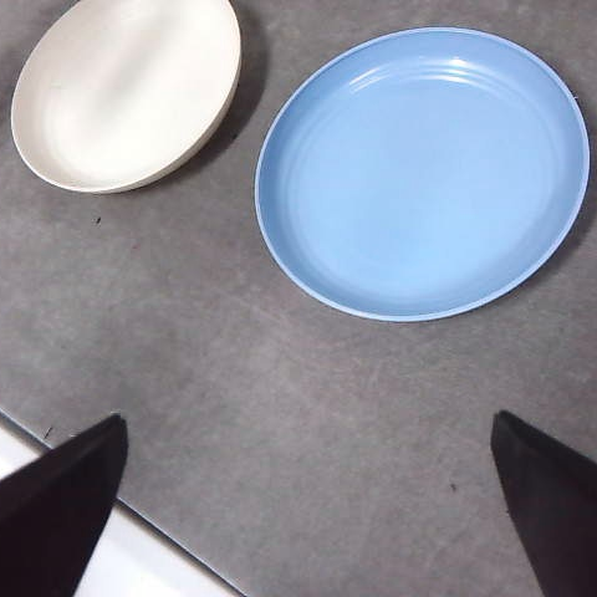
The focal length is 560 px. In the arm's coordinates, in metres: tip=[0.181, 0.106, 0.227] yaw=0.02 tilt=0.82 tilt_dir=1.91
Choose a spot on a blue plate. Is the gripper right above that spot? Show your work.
Blue plate: pixel (425, 173)
Where the gripper would land: (431, 493)
Gap right in the picture ≈ 0.013 m
Gap up in the picture ≈ 0.192 m
Picture right, in the arm's axes = (cos(yaw), sin(yaw)) = (cos(0.02), sin(0.02)) = (1.000, 0.020)
Picture up, in the arm's axes = (-sin(yaw), cos(yaw)) = (-0.020, 1.000)
Move = gap right * picture right + gap up * picture up = 0.013 * (1.000, 0.020) + 0.192 * (-0.020, 1.000) = (0.009, 0.192) m
Goal = tip + move = (0.181, 0.106) + (0.009, 0.192) = (0.190, 0.298) m
Distance to move = sqrt(0.009^2 + 0.192^2) = 0.192 m
Lined up (within 0.02 m)? 0.192 >= 0.02, so no
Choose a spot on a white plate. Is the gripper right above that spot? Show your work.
White plate: pixel (126, 93)
Where the gripper would land: (431, 493)
Gap right in the picture ≈ -0.216 m
Gap up in the picture ≈ 0.305 m
Picture right, in the arm's axes = (cos(yaw), sin(yaw)) = (cos(0.02), sin(0.02)) = (1.000, 0.020)
Picture up, in the arm's axes = (-sin(yaw), cos(yaw)) = (-0.020, 1.000)
Move = gap right * picture right + gap up * picture up = -0.216 * (1.000, 0.020) + 0.305 * (-0.020, 1.000) = (-0.222, 0.301) m
Goal = tip + move = (0.181, 0.106) + (-0.222, 0.301) = (-0.041, 0.407) m
Distance to move = sqrt((-0.222)^2 + 0.301^2) = 0.374 m
Lined up (within 0.02 m)? 0.374 >= 0.02, so no
